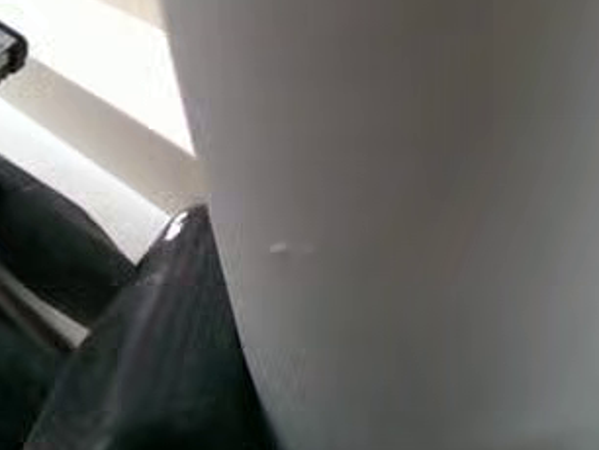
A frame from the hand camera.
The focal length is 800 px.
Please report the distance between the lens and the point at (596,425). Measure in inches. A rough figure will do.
2 inches.

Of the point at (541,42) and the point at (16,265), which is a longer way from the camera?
The point at (16,265).

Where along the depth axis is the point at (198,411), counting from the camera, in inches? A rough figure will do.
2 inches.

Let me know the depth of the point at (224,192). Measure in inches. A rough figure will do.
2 inches.

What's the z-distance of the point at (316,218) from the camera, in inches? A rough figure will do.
2 inches.

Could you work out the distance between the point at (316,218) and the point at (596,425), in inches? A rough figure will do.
1 inch.

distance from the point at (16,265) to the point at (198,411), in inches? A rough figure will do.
5 inches.

